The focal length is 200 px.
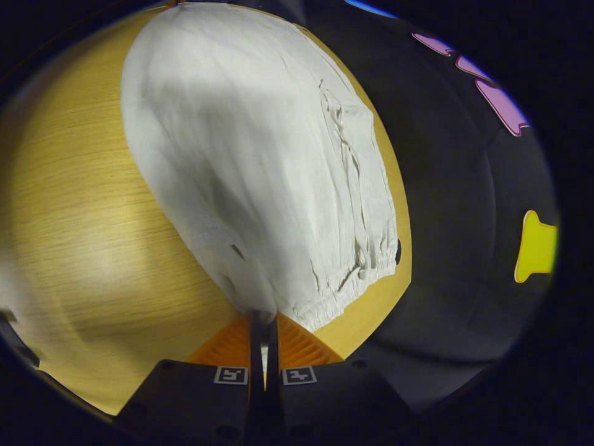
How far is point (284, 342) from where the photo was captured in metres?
0.091

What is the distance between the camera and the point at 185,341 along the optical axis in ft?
0.303

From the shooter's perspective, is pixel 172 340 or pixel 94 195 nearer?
pixel 94 195

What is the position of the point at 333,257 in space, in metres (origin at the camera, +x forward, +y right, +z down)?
(0.184, 0.036, 0.037)

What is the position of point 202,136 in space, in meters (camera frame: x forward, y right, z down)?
(0.106, -0.059, -0.065)

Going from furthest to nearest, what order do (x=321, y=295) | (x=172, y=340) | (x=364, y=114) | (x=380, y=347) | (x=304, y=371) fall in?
(x=380, y=347) → (x=364, y=114) → (x=321, y=295) → (x=172, y=340) → (x=304, y=371)

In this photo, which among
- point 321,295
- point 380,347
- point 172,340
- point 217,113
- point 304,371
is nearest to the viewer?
point 304,371

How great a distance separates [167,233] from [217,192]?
4.3cm

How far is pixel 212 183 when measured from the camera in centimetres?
11.3

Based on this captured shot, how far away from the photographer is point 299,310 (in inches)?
6.02

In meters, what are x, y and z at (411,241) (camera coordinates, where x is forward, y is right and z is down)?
(0.451, 0.300, 0.052)

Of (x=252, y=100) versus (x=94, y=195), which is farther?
(x=252, y=100)

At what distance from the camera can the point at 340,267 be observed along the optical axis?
0.624ft

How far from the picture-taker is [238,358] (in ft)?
0.225

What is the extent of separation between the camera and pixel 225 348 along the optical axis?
0.077m

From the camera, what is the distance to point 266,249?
0.137m

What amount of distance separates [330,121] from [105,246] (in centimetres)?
25.7

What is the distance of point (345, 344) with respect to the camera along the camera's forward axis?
0.226m

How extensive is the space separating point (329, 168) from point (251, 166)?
91 millimetres

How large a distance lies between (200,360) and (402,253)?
42.6cm

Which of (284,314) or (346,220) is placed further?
(346,220)

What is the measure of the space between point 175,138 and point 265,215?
0.085 m

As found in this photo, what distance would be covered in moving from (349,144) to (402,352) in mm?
614
